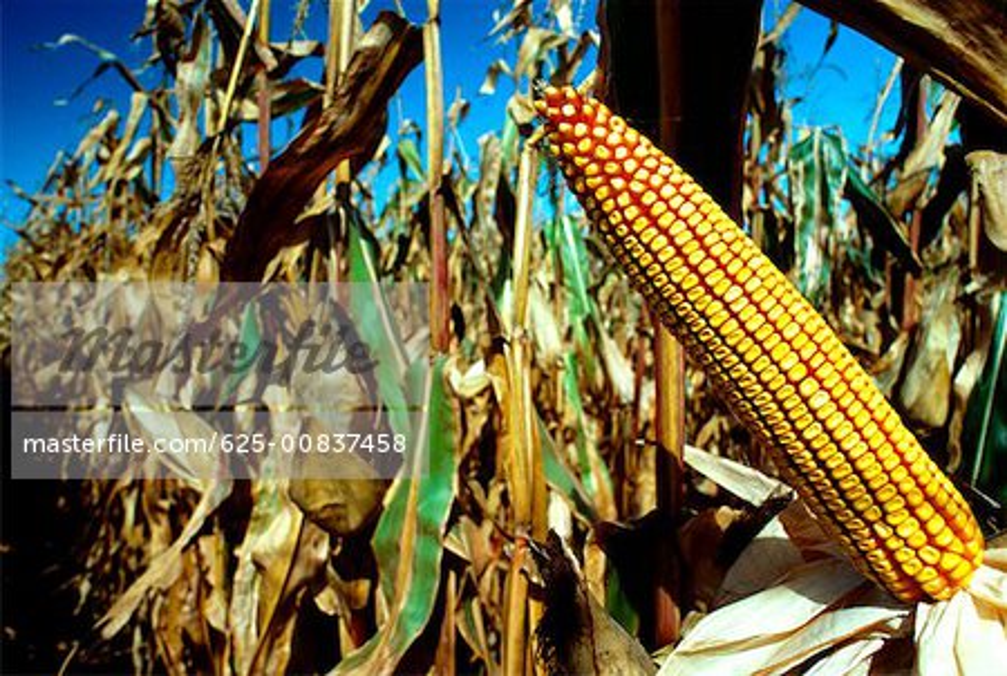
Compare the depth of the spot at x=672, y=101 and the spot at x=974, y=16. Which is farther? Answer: spot at x=672, y=101
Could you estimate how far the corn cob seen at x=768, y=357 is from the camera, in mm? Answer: 407
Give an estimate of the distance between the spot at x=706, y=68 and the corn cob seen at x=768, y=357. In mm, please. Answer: 124
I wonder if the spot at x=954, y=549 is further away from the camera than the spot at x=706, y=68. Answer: Nope.
